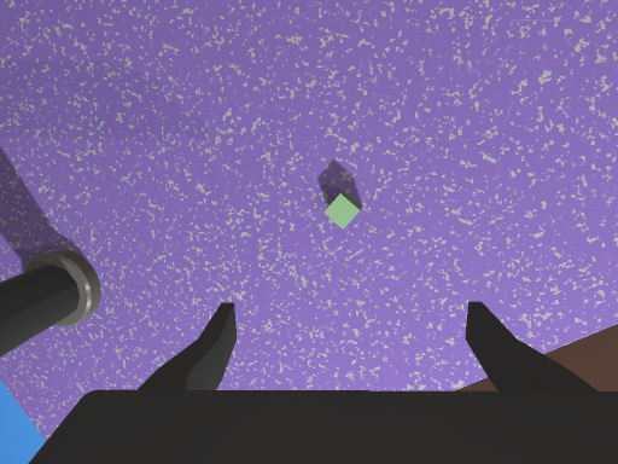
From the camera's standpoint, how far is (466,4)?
36.9 centimetres

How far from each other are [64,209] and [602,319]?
56.6 centimetres

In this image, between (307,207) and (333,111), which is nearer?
(333,111)

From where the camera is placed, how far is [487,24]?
0.370 metres

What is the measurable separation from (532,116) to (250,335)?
0.352 meters

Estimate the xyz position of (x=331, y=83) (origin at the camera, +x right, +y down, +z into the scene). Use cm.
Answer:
(2.1, -13.7, 40.5)

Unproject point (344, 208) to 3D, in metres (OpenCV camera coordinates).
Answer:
(0.033, -0.022, 0.405)

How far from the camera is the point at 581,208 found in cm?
38.8

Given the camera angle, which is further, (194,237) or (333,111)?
(194,237)

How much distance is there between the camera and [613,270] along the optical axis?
0.395 metres

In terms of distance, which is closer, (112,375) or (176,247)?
(176,247)

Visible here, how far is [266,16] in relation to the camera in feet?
1.321

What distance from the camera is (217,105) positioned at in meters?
0.431

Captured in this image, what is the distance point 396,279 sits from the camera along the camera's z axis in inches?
17.17

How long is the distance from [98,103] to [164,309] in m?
0.233

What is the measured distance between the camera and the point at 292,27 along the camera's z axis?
0.400m

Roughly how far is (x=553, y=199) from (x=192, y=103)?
1.155 feet
